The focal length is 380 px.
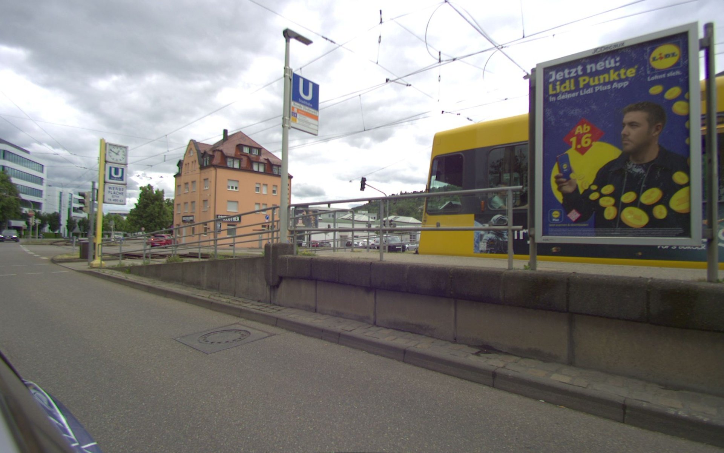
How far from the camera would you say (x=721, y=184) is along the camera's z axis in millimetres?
3089

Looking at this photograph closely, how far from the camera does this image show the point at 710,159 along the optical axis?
307 cm

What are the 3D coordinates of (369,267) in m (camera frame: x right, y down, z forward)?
(0.18, 0.56, 5.09)

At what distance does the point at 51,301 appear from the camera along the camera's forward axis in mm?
7430

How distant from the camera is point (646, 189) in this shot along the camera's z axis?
3356 millimetres

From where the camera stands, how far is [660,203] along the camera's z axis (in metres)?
3.25

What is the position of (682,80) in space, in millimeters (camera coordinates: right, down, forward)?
(2800, -1202, 3227)

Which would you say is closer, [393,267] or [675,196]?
[675,196]

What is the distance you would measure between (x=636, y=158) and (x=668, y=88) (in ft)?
1.99

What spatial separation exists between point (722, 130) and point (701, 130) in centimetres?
13

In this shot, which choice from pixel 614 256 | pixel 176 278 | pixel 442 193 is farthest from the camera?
pixel 176 278

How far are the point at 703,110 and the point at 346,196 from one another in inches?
157

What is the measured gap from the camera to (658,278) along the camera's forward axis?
308 centimetres

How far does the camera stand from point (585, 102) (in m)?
3.69

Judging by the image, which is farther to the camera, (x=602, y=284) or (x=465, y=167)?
(x=465, y=167)

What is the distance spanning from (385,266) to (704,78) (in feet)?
11.5

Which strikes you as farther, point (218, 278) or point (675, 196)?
point (218, 278)

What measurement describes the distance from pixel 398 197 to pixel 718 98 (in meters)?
3.24

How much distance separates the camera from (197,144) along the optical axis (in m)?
61.0

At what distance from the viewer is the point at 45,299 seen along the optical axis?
7676mm

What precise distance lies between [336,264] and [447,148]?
344 cm

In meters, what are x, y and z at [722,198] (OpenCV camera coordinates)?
(2.94, -0.21, 3.02)

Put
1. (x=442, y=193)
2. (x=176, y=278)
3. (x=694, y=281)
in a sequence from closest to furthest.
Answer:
(x=694, y=281) < (x=442, y=193) < (x=176, y=278)
